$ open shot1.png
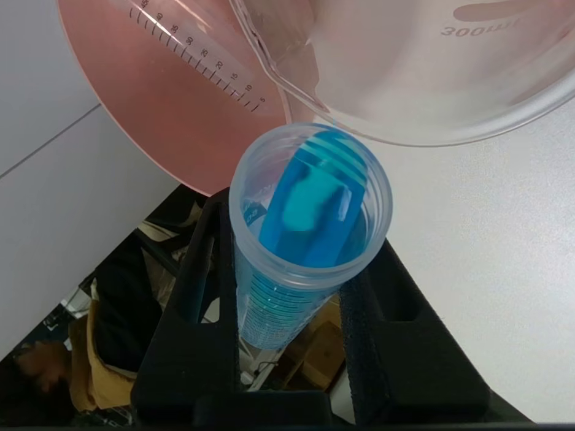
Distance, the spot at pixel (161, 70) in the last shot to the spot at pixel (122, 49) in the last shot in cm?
approx. 2.7 centimetres

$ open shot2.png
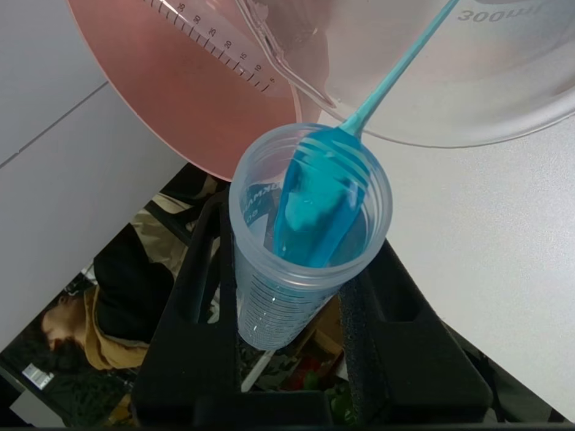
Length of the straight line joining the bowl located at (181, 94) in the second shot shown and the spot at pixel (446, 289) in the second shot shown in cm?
approx. 26.2 centimetres

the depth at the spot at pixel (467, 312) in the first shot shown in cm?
approx. 32.0 centimetres

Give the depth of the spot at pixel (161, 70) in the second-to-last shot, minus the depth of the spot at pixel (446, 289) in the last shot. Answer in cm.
-9.3 centimetres

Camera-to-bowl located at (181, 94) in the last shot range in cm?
approx. 25.5 centimetres

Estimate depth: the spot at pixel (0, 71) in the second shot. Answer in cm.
approx. 26.4 centimetres

